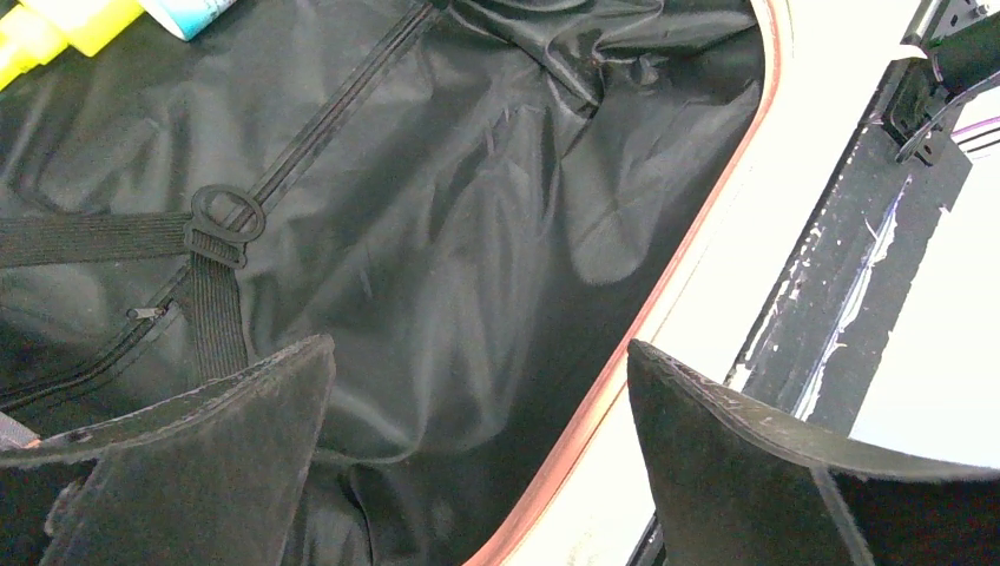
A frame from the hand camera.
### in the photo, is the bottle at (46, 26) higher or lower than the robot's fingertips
higher

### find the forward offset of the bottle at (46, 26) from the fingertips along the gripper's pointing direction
18.0 centimeters

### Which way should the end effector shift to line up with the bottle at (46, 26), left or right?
left

